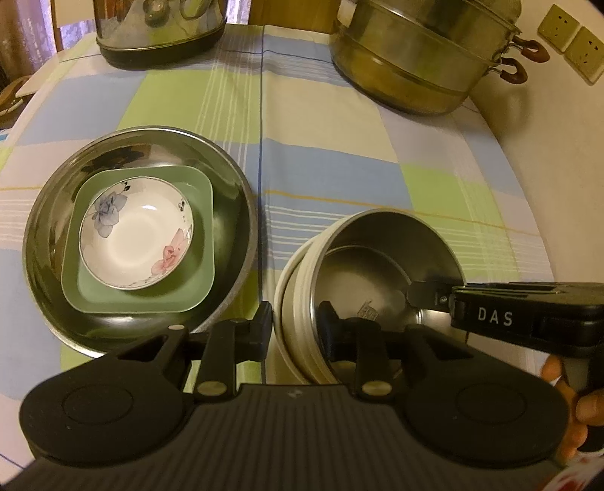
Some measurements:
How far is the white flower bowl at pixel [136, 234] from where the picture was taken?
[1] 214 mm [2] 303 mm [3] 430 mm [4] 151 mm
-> [1]
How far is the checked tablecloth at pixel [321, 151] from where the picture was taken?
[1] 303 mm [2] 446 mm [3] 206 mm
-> [1]
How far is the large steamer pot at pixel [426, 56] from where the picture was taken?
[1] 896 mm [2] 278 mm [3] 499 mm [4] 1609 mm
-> [2]
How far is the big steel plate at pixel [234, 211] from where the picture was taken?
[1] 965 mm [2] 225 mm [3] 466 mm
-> [2]
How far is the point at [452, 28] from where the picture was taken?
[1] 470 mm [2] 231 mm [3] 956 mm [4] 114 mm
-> [2]
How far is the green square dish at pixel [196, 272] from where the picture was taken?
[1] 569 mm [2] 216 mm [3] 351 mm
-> [2]
